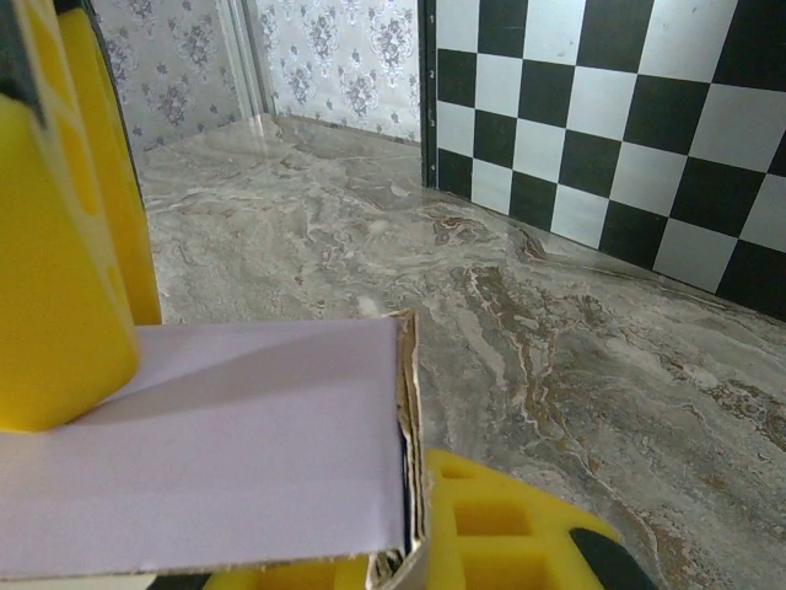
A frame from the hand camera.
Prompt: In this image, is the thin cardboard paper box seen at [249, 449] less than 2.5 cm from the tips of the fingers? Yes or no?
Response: no

